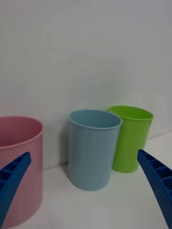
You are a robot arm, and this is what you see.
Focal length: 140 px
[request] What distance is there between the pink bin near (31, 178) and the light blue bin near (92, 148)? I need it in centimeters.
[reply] 16.6
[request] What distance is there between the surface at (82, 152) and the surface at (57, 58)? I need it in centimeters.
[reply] 28.2
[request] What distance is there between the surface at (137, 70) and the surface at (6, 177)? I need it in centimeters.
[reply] 58.4
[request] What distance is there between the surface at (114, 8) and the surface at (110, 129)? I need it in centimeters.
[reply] 38.5
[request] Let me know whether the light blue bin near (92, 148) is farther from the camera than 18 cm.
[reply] Yes
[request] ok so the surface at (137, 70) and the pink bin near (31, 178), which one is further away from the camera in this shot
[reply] surface at (137, 70)
